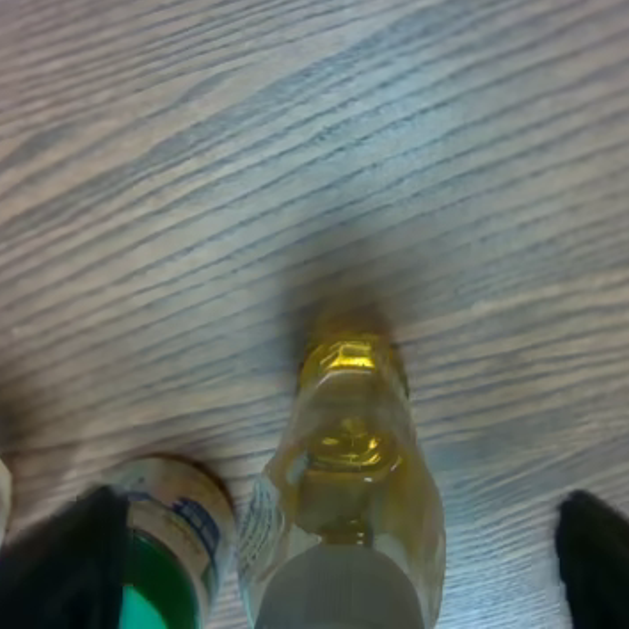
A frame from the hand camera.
What's the fingertip-to-target distance if the target is the bottle located at 343,523? Round it.
Answer: 0.01 m
